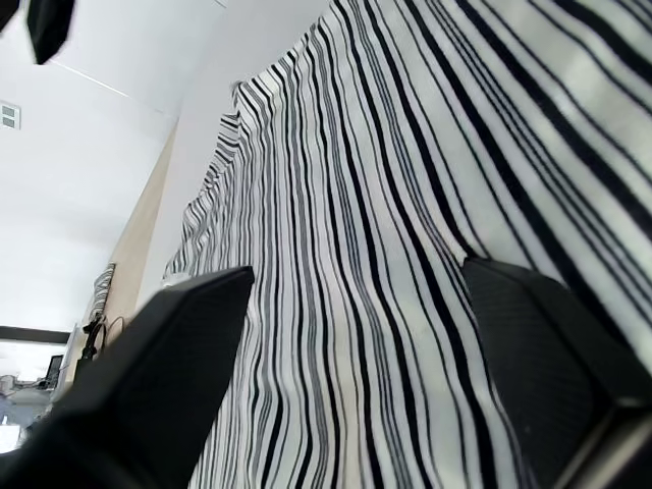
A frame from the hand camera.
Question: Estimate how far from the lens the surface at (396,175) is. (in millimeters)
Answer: 147 millimeters.

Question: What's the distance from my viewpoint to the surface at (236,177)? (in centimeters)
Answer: 31.8 centimeters.

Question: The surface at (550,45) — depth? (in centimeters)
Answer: 10.9 centimeters.

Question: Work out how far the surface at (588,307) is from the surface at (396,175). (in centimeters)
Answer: 9.3 centimeters.

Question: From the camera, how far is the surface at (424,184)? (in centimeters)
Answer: 13.3 centimeters.

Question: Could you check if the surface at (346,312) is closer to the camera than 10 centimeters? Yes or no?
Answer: No.

